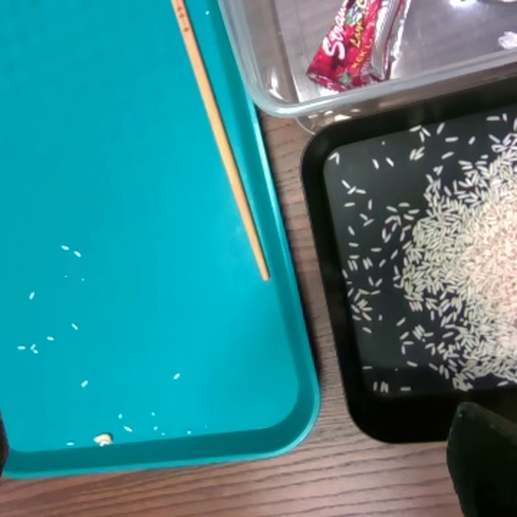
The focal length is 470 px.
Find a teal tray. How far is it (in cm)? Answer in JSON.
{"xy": [42, 138], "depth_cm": 33.9}
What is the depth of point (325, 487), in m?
0.323
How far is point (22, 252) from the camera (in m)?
0.359
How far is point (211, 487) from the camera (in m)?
0.349
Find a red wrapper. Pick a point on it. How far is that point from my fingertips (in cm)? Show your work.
Where the fingertips would meet: pixel (223, 428), depth ~ 9.5 cm
Red wrapper: pixel (345, 69), depth ~ 26.3 cm
Ahead = object depth - fingertip depth = 26.3 - 9.5 = 16.8 cm
Right of the fingertips ~ 6.9 cm
Down from the fingertips ~ -14.1 cm
Straight-line distance = sqrt(ahead**2 + right**2 + down**2) = sqrt(16.8**2 + 6.9**2 + (-14.1)**2) = 23.0 cm
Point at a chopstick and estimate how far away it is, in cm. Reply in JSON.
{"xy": [204, 85], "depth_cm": 29.9}
